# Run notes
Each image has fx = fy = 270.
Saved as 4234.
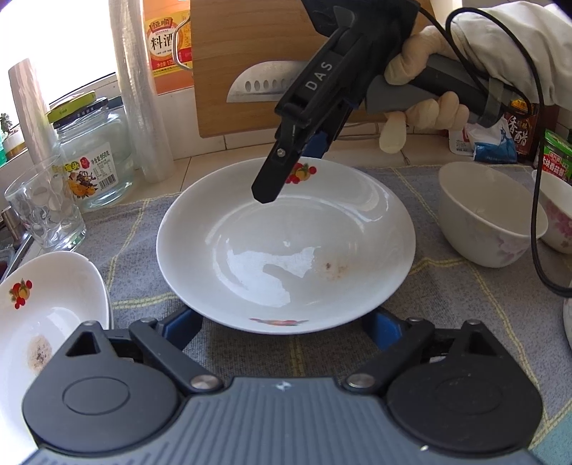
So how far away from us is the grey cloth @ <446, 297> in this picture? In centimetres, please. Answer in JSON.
{"answer_cm": 15.7}
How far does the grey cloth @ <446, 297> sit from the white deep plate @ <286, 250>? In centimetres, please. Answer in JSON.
{"answer_cm": 12.0}
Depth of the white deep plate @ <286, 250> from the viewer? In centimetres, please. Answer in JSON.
{"answer_cm": 18.7}
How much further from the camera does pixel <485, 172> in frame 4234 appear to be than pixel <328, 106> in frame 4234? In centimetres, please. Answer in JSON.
{"answer_cm": 5.0}
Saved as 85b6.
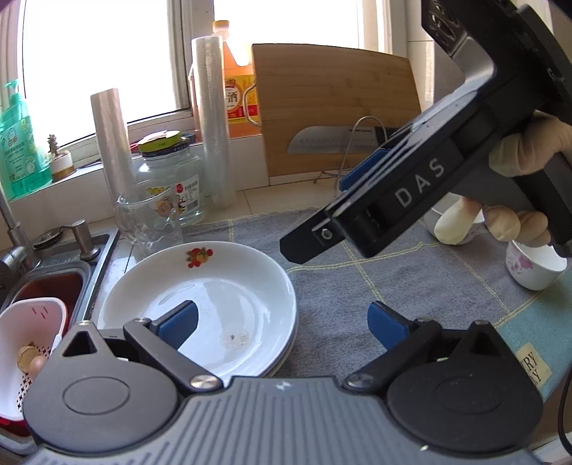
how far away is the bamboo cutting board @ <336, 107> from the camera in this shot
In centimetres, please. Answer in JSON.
{"answer_cm": 43.2}
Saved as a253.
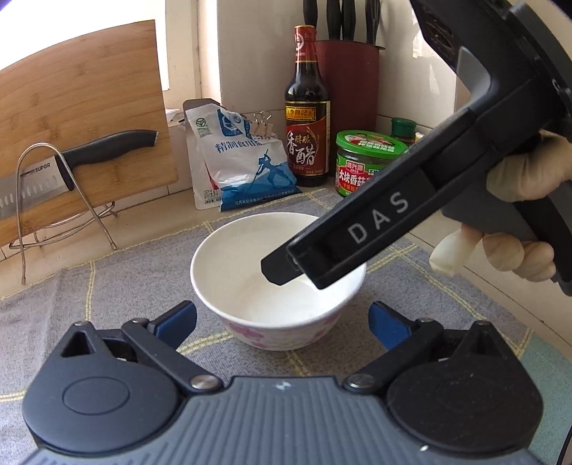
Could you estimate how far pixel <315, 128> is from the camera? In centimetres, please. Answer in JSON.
{"answer_cm": 34.6}
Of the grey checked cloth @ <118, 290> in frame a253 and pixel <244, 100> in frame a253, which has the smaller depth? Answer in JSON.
{"answer": "grey checked cloth @ <118, 290> in frame a253"}
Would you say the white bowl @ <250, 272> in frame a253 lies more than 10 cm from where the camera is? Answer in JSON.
{"answer": true}
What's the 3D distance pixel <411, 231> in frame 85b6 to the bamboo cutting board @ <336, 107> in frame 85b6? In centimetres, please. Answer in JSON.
{"answer_cm": 25.3}
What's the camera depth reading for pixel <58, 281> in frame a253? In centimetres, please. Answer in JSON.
{"answer_cm": 21.5}
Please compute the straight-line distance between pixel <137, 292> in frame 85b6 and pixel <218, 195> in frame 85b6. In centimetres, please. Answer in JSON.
{"answer_cm": 25.5}
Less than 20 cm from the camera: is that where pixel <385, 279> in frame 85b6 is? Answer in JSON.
{"answer": false}
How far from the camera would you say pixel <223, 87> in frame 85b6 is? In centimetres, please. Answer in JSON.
{"answer_cm": 36.7}
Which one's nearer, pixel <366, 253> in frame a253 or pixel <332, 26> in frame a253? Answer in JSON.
{"answer": "pixel <366, 253> in frame a253"}
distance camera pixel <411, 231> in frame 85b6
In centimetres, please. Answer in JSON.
{"answer_cm": 37.1}
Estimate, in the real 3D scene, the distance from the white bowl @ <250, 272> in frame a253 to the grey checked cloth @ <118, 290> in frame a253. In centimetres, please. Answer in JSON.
{"answer_cm": 13.2}
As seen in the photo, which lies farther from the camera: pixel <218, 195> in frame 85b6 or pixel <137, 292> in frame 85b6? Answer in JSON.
{"answer": "pixel <218, 195> in frame 85b6"}
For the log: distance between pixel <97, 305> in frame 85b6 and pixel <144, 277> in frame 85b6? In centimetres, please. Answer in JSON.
{"answer_cm": 10.0}
